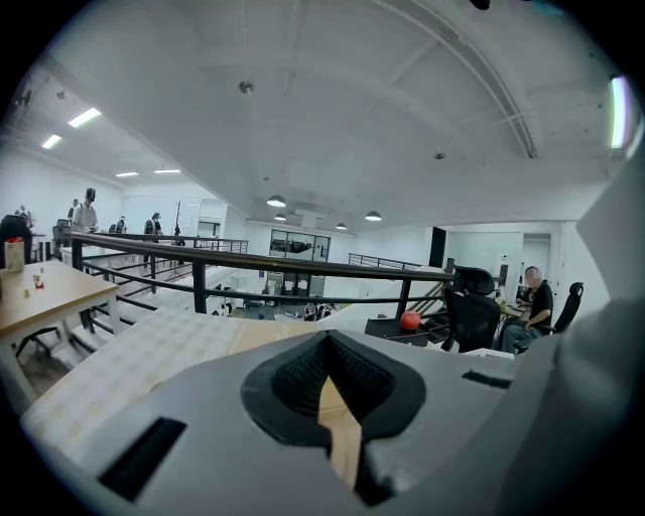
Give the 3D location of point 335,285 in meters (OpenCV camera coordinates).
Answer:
(0.540, 1.748, 8.692)

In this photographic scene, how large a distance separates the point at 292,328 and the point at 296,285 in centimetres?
861.5

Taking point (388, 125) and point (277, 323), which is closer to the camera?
point (277, 323)

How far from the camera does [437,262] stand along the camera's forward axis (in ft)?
16.283

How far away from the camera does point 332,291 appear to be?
8731 mm

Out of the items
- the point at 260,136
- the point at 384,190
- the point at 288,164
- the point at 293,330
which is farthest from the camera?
the point at 384,190

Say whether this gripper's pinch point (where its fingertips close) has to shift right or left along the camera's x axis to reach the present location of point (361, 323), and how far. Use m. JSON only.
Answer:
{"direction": "right", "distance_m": 0.172}

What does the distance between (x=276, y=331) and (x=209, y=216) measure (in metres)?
6.180

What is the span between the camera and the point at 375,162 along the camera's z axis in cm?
378.3

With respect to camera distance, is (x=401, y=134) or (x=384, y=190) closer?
(x=401, y=134)

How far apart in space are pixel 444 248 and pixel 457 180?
2.639 m

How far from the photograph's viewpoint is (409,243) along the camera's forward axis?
5687mm

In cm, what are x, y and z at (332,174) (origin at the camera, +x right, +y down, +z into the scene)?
(20.5, -261.8, 461.7)

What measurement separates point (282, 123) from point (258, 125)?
1.844 feet

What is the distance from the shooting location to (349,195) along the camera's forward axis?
5.792 metres

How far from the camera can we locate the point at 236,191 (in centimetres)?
440.3

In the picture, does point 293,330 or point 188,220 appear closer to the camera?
point 293,330

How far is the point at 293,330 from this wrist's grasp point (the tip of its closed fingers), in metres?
0.547

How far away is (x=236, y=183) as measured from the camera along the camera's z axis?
161.40 inches

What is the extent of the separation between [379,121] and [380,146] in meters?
0.749

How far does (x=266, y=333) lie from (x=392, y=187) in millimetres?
5606

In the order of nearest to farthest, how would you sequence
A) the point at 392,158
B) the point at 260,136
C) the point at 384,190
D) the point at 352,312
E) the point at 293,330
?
the point at 293,330, the point at 352,312, the point at 260,136, the point at 392,158, the point at 384,190

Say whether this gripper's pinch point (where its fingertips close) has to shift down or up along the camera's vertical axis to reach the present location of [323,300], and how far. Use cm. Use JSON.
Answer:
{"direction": "down", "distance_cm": 24.1}

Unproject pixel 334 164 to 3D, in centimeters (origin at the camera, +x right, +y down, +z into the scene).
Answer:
(24.6, -268.2, 412.5)

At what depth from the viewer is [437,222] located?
14.222 feet

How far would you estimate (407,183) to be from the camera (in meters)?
4.354

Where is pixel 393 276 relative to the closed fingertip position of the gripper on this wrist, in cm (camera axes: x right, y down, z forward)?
(47.1, 9.7, 91.4)
